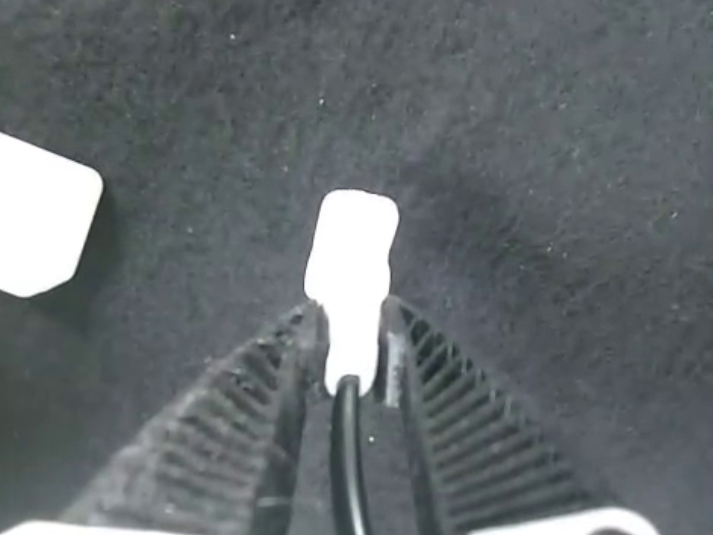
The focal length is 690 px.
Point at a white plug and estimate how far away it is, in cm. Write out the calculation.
Position in the image: (350, 249)
Endpoints: (304, 285), (385, 298)
Apparent size = sqrt((385 - 304)**2 + (298 - 285)**2) = 82 px
Physical size ~ 1.6 cm
Distance from the camera = focal length * physical size / apparent size = 690 * 1.6 / 82 = 13.5 cm
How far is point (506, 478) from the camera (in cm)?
8.8
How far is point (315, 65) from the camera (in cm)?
16.2
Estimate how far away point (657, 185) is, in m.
0.168
